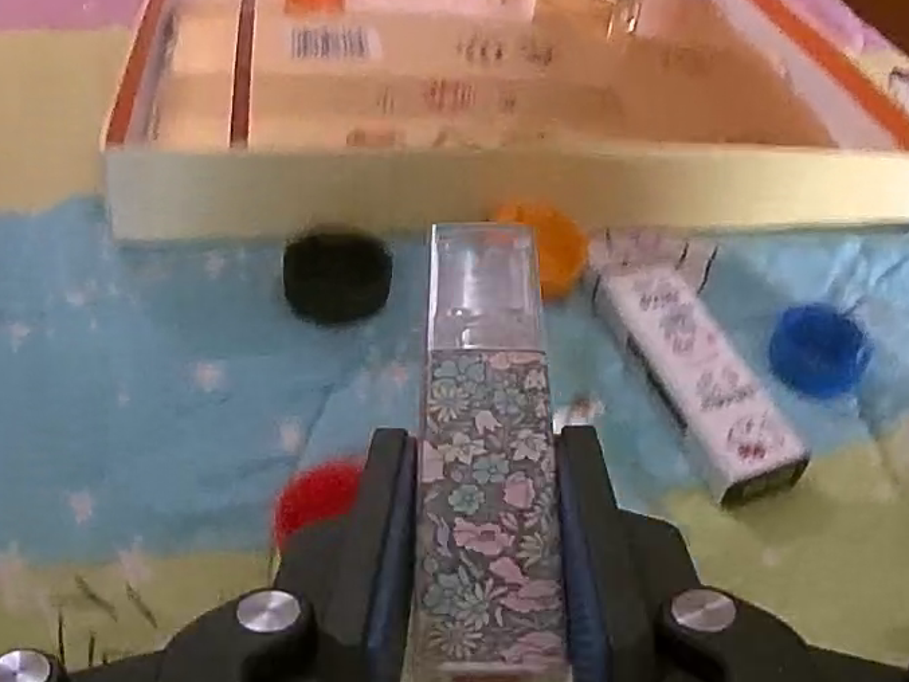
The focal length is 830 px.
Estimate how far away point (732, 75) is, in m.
0.372
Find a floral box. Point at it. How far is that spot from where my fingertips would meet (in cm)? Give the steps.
Where the fingertips would meet: at (489, 455), depth ≈ 13.1 cm
Floral box: at (485, 483), depth ≈ 10.9 cm
Forward = object depth - fingertip depth = 10.9 - 13.1 = -2.2 cm
Right of the fingertips ≈ -0.1 cm
Down from the fingertips ≈ -0.2 cm
Straight-line distance = sqrt(forward^2 + right^2 + down^2) = sqrt((-2.2)^2 + (-0.1)^2 + (-0.2)^2) = 2.2 cm
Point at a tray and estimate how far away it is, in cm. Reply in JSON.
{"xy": [610, 192], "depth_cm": 25.8}
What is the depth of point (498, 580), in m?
0.099
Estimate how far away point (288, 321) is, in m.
0.217
